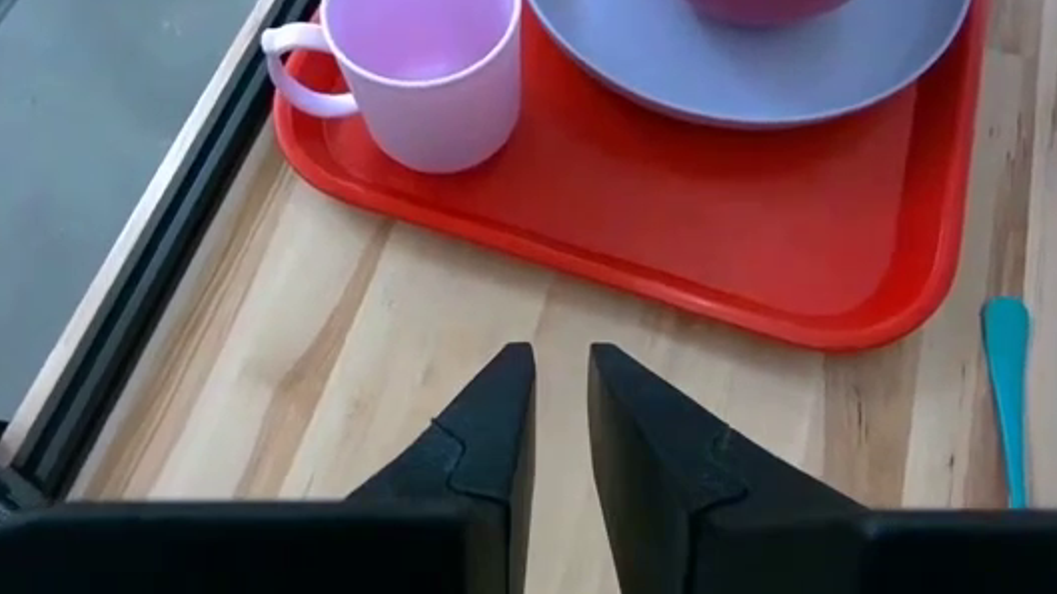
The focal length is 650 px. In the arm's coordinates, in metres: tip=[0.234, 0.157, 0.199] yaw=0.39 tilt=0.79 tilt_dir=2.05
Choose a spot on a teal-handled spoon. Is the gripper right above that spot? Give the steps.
Teal-handled spoon: pixel (1006, 317)
Where the gripper would land: (573, 498)
Error right in the image ≈ 0.210 m
Error up in the image ≈ 0.080 m
Image right, in the arm's axes = (cos(yaw), sin(yaw)) = (cos(0.39), sin(0.39)) = (0.925, 0.380)
Image up, in the arm's axes = (-sin(yaw), cos(yaw)) = (-0.380, 0.925)
Move = error right * image right + error up * image up = 0.210 * (0.925, 0.380) + 0.080 * (-0.380, 0.925) = (0.164, 0.154) m
Goal = tip + move = (0.234, 0.157) + (0.164, 0.154) = (0.398, 0.311) m
Distance to move = sqrt(0.164^2 + 0.154^2) = 0.225 m
Lined up (within 0.02 m)? 0.225 >= 0.02, so no
